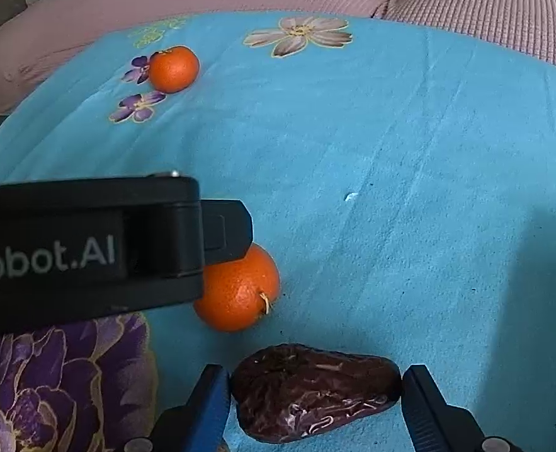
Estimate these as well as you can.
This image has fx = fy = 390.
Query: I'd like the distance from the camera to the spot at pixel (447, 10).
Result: 0.340 meters.
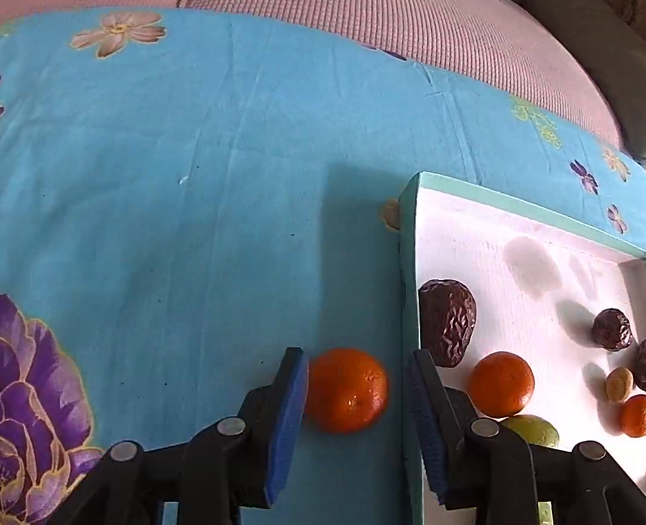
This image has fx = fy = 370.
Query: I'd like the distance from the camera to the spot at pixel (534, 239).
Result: 0.253 meters.
